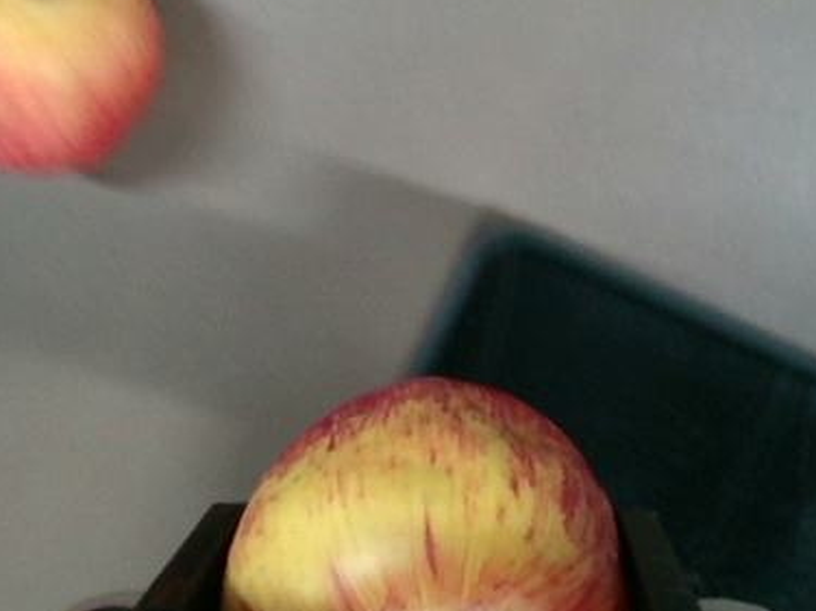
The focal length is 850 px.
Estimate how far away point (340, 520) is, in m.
0.12
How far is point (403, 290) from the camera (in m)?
0.32
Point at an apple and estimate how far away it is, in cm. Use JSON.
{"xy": [427, 607], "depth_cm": 11.7}
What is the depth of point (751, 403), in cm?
33.4
